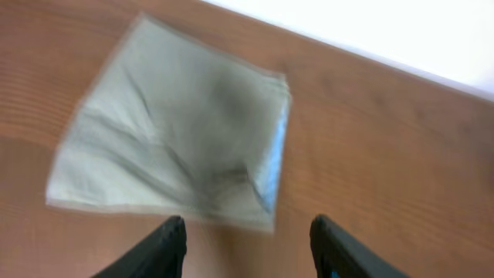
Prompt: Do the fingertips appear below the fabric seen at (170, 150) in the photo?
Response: Yes.

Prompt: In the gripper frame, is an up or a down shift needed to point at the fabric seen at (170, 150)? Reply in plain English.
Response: For pointing at the fabric seen at (170, 150), the required vertical shift in the end effector's frame is down.

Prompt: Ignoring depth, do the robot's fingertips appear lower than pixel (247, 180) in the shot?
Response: Yes.

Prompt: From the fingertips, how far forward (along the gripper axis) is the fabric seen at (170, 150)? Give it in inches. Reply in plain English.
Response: Along where the gripper points, the separation between its tips and the fabric seen at (170, 150) is 9.0 inches.

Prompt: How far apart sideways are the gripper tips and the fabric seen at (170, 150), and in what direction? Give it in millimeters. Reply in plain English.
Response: The arm's lateral step to align the jaws with the fabric seen at (170, 150) is 106 millimeters to the left.

